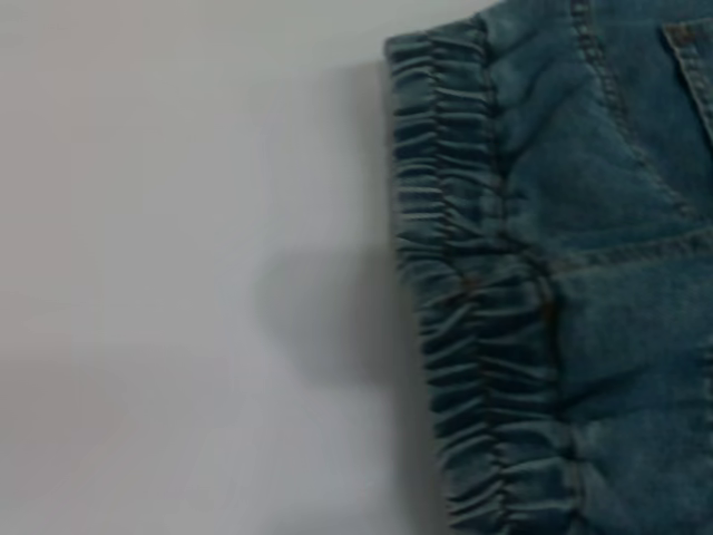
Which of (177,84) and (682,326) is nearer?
(682,326)

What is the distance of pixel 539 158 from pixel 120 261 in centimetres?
21.7

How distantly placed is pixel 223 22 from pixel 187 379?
214 mm

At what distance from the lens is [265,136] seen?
371 mm

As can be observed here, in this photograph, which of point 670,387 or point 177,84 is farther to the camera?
point 177,84

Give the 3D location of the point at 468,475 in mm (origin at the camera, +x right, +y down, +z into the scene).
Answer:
(49, 85, 282)

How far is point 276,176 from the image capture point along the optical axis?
361 mm

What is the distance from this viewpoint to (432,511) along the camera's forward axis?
0.293m

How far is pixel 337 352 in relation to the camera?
32.2cm

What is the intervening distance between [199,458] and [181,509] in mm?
22

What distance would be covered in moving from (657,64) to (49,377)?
0.348 metres

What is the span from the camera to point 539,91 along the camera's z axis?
0.367m

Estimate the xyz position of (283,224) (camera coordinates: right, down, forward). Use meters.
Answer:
(-0.034, -0.024, 0.349)

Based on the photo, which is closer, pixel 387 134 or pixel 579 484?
pixel 579 484

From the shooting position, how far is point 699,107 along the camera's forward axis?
1.176ft

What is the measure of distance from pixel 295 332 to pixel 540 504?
13.1 centimetres

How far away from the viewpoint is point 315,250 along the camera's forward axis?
1.129 ft

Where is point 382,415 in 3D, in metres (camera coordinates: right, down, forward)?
(0.015, 0.066, 0.311)

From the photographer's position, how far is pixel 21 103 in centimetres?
37.2

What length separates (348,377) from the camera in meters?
0.318

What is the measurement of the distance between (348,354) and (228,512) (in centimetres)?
8.6
